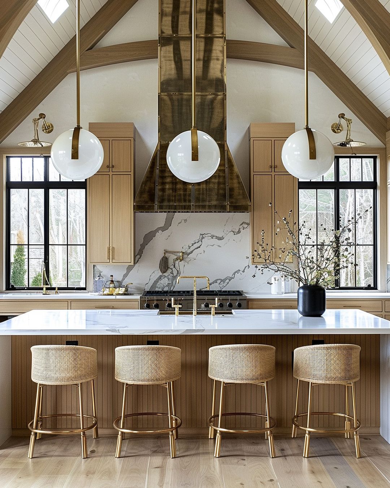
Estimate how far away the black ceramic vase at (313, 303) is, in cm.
362.1
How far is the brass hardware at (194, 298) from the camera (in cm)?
356.8
